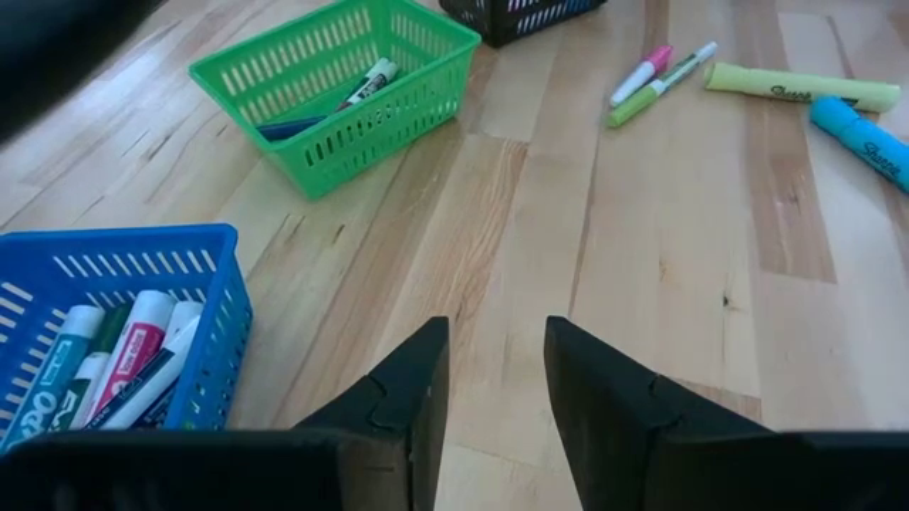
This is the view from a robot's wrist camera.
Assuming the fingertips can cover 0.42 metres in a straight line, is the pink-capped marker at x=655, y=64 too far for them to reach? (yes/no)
No.
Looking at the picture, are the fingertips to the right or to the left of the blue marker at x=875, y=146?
Left.
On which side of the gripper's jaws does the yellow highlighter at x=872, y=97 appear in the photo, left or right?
Right.
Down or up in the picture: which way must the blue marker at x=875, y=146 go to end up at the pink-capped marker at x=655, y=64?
Up.
